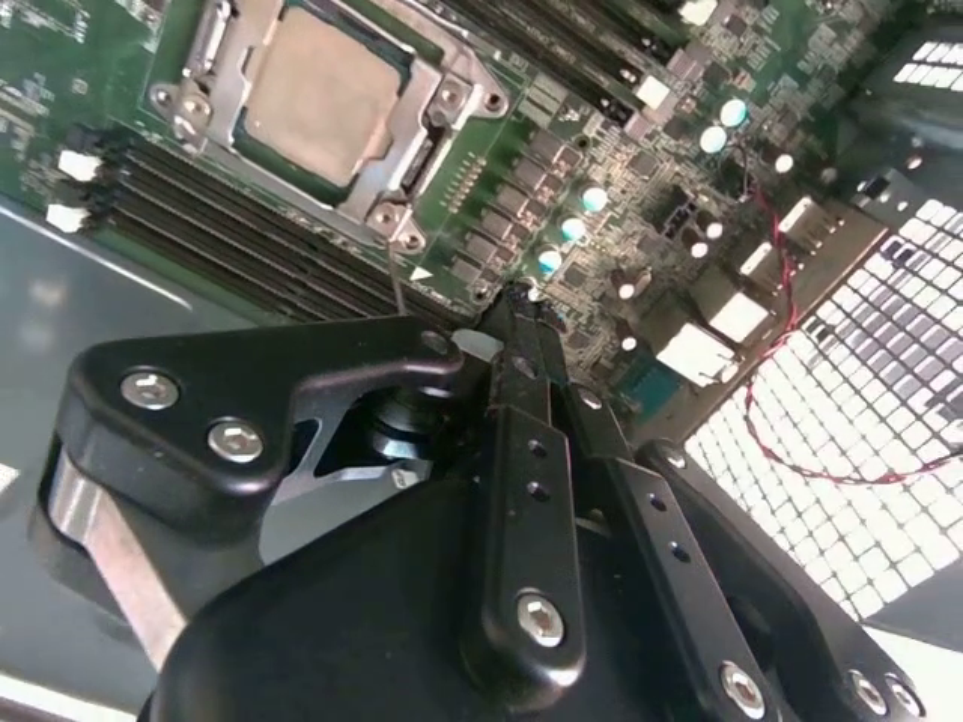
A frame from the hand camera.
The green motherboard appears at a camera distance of 20.1 cm.
